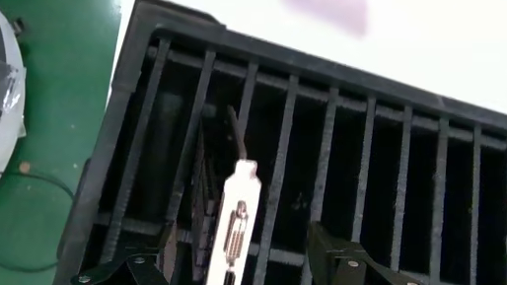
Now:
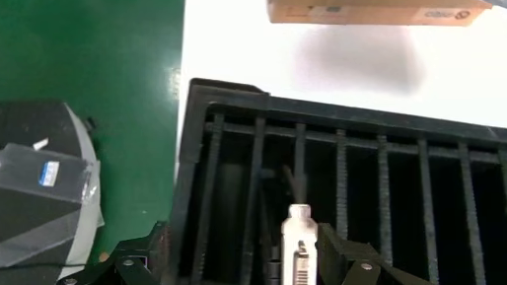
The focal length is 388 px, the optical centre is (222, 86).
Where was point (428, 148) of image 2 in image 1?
[376, 107]
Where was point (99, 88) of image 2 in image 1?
out of view
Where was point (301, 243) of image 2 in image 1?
[241, 203]
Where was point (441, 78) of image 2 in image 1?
[396, 36]
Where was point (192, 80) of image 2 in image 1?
out of view
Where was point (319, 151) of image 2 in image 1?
[266, 94]
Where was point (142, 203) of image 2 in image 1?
[70, 117]
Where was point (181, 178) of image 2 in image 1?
[113, 109]
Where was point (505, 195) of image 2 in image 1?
[436, 162]
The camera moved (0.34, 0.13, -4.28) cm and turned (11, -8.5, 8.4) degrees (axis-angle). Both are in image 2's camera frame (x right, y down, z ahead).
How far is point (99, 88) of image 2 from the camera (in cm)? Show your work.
In image 1: out of view, so can't triangulate
Depth by eye ≈ 125.5 cm
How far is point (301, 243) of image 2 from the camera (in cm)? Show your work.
In image 1: (241, 203)
Lens distortion: small
Corrected for the turn = (241, 203) rotated by (-11, 8.5, -8.4) degrees = (328, 285)
Shift in y = 285 − 243 = 42 px
Pixels from centre = 285 − 86 = 199 px
Depth = (focal length × move down − pixels from centre × move ahead) / shift = (388 × 0.13 − 199 × (-4.28)) / 42 = (50.44 − (-851.72)) / 42 = 902.16 / 42 = 21.5 cm
